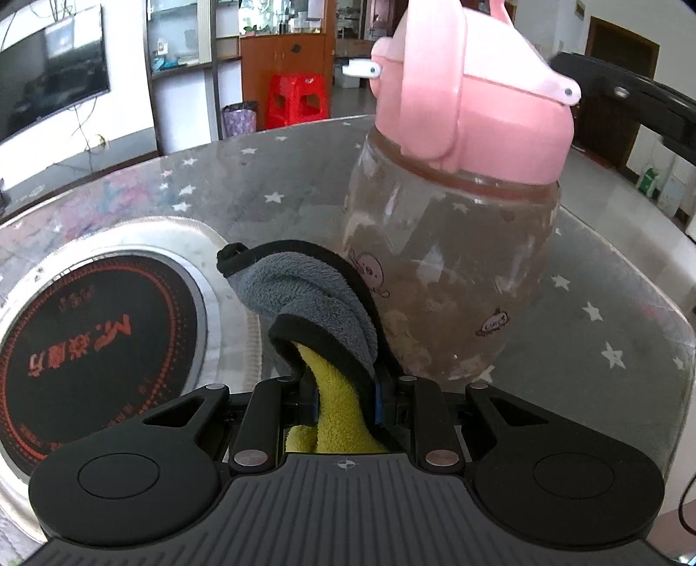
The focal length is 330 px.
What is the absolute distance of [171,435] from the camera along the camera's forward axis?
2.49 inches

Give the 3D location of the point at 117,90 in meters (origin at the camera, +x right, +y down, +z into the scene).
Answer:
(-1.480, -1.262, 1.410)

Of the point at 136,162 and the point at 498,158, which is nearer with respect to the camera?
the point at 498,158

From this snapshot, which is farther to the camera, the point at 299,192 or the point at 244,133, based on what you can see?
the point at 244,133

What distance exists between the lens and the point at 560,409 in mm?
184

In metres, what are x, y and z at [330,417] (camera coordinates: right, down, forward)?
(-0.005, 0.042, 0.100)

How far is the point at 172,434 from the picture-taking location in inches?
2.50

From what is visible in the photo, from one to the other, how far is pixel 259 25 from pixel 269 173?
7.667ft

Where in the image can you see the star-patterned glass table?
(609, 314)

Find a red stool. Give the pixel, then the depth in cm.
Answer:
(296,100), 186.2 cm

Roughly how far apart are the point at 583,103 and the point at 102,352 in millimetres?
5121

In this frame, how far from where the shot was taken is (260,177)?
0.383m

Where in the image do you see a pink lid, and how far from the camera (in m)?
(470, 100), 0.089 m

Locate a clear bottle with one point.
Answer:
[448,270]

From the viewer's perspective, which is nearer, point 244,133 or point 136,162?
point 136,162

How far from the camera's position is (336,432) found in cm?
9.8

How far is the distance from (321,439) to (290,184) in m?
0.328

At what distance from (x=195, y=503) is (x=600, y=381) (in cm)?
28.6

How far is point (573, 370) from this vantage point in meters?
0.208

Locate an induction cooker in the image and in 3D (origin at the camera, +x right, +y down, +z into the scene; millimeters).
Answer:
(87, 348), at (-206, 50, 194)

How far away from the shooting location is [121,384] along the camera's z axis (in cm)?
18.0

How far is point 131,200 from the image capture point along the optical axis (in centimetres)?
34.1
